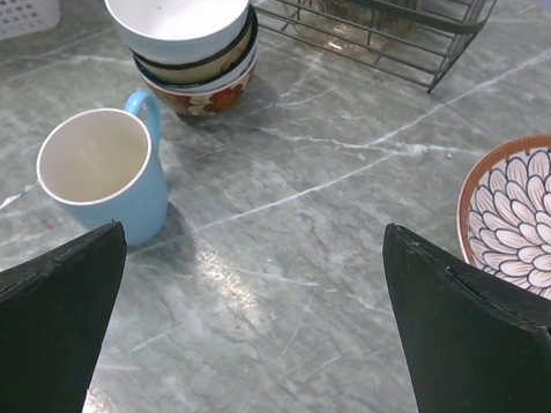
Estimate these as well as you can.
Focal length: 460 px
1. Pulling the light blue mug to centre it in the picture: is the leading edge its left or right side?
right
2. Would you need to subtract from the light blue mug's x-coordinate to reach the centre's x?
no
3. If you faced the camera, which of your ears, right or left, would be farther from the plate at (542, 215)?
right
